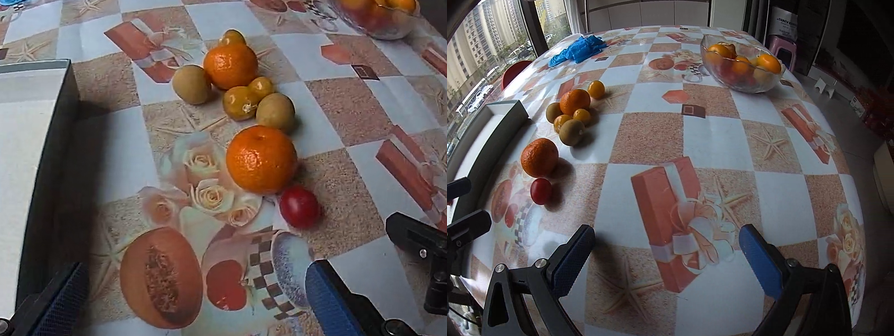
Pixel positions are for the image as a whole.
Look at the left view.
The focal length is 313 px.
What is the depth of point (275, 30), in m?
0.27
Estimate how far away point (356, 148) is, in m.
0.20
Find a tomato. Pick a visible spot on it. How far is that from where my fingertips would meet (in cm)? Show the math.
Where the fingertips would meet: pixel (196, 260), depth ≈ 13.1 cm
Tomato: pixel (300, 205), depth ≈ 15.8 cm
Forward = object depth − fingertip depth = 15.8 − 13.1 = 2.7 cm
Right of the fingertips ≈ 5.5 cm
Down from the fingertips ≈ -2.0 cm
Straight-line distance = √(forward² + right² + down²) = √(2.7² + 5.5² + (-2.0)²) = 6.4 cm
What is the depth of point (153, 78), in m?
0.22
